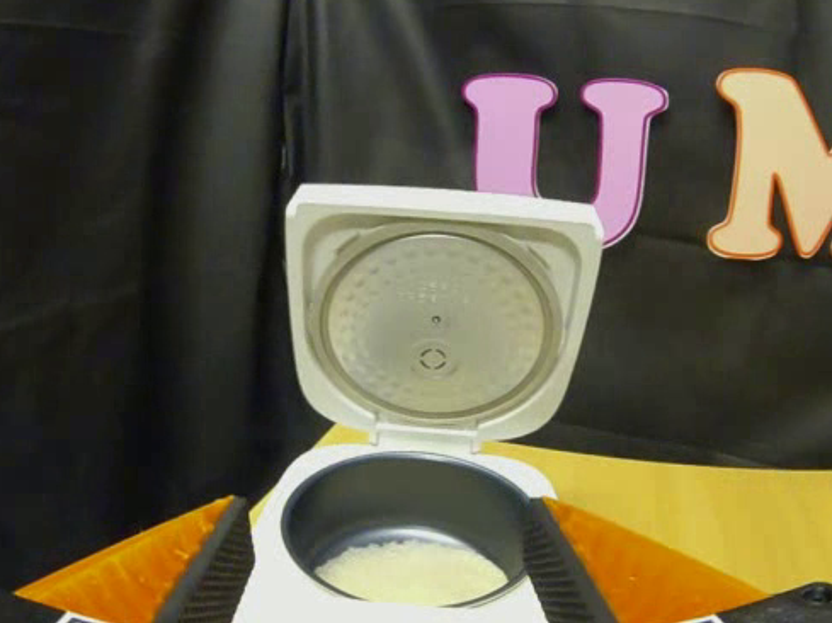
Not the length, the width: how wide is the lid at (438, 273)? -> 22.0 cm
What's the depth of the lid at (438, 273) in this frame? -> 38.4 cm
